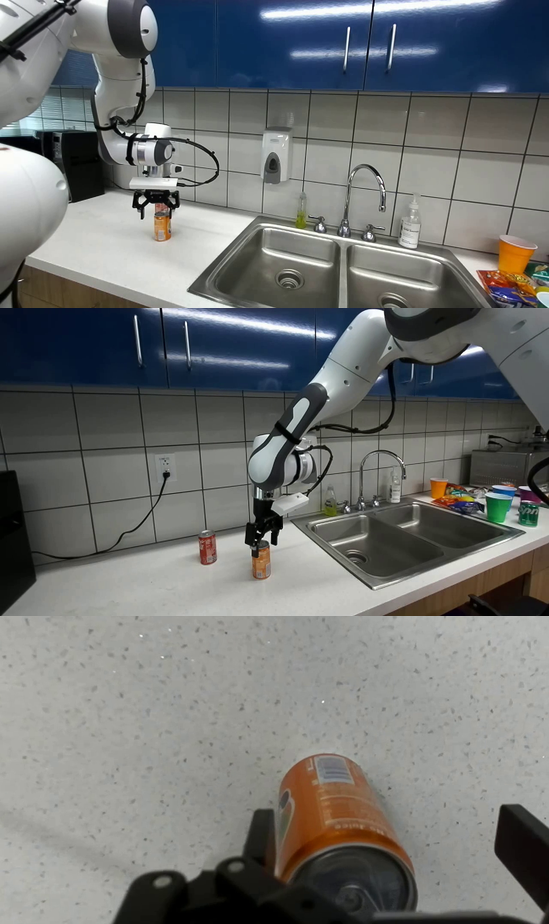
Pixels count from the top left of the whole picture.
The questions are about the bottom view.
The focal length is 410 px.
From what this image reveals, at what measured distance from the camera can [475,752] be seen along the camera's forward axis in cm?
24.7

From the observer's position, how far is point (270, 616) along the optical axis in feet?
0.73

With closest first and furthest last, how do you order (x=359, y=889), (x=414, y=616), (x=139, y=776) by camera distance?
(x=359, y=889) < (x=414, y=616) < (x=139, y=776)

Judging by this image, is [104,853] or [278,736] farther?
[104,853]

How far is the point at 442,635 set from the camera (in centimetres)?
22.3

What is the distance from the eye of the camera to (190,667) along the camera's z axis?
231mm

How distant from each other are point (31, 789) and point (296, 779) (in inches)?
6.24

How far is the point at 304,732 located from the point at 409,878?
11.2cm

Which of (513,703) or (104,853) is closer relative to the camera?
(513,703)

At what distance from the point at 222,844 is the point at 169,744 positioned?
2.88 inches

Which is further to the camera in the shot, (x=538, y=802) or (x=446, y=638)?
(x=538, y=802)

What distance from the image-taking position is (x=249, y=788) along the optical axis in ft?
0.84

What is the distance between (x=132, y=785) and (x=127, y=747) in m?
0.02

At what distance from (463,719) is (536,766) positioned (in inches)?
2.38

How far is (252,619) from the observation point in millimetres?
222

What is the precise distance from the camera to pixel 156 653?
0.751 ft

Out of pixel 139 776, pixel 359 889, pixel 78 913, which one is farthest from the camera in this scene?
pixel 78 913

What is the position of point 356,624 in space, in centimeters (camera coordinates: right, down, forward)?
(4.4, -7.9, 22.2)

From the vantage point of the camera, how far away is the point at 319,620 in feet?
0.73

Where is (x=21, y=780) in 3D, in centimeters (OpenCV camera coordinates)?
(-14.7, 0.6, 25.6)

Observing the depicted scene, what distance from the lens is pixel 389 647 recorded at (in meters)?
0.23

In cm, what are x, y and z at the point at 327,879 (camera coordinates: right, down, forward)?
(2.1, 4.3, 16.0)

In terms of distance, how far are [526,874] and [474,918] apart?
0.06 meters
